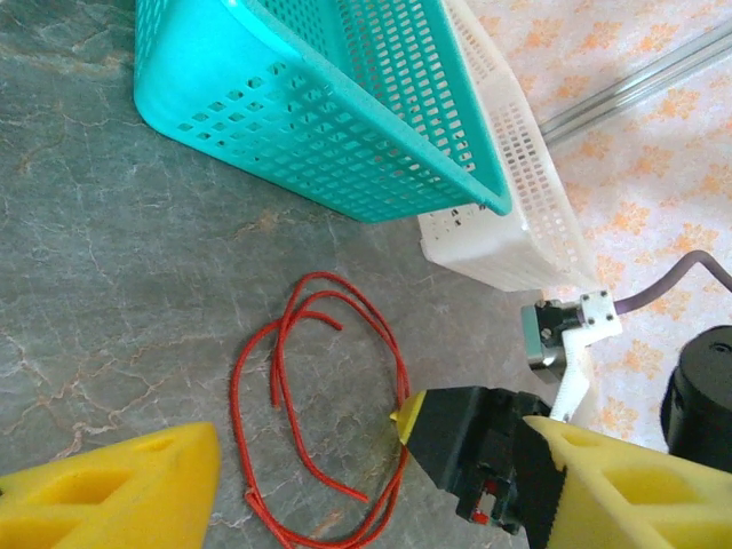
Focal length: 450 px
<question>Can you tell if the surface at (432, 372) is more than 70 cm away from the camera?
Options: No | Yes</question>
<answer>No</answer>
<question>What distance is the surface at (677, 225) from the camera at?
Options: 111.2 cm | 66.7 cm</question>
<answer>66.7 cm</answer>
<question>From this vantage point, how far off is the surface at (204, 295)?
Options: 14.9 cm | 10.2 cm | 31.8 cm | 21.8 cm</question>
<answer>21.8 cm</answer>
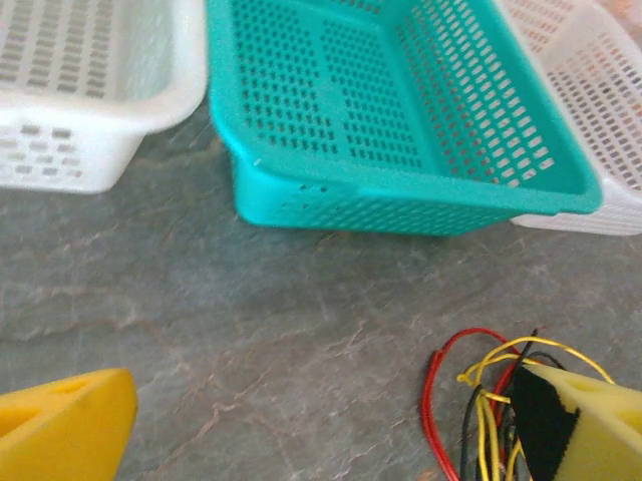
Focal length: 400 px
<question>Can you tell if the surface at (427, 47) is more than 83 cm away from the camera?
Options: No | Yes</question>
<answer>No</answer>
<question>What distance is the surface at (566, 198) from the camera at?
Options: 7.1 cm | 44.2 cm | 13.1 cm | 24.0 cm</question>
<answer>24.0 cm</answer>
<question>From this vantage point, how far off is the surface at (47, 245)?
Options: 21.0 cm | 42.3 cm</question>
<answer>21.0 cm</answer>
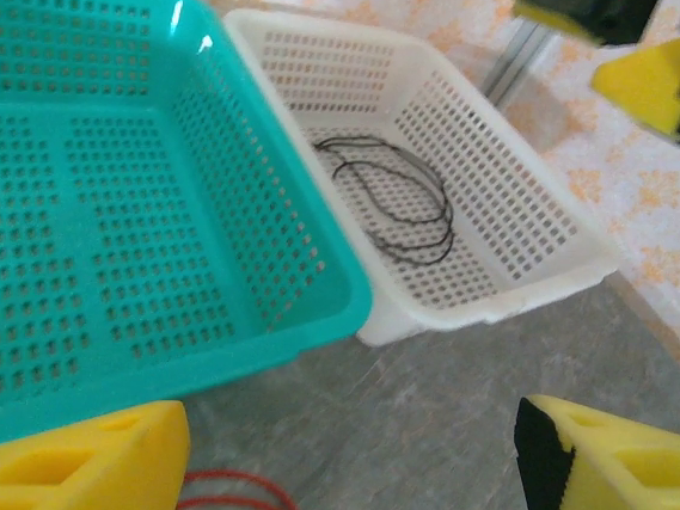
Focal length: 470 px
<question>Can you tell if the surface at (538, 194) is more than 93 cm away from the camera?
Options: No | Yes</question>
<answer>No</answer>
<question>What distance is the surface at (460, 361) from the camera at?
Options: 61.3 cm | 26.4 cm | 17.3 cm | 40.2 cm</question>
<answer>40.2 cm</answer>
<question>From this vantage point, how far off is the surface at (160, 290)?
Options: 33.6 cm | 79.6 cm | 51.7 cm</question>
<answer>33.6 cm</answer>
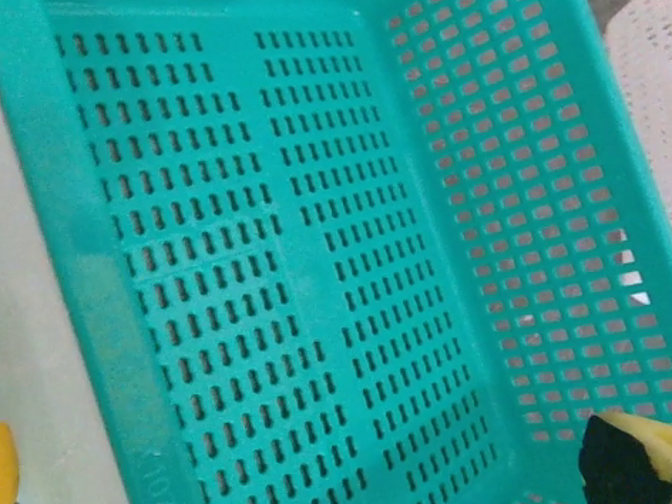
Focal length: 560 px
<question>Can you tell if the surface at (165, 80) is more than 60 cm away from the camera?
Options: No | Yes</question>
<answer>No</answer>
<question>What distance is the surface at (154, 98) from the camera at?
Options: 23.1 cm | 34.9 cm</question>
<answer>23.1 cm</answer>
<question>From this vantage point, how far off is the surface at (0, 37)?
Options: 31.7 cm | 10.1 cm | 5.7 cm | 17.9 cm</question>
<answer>10.1 cm</answer>
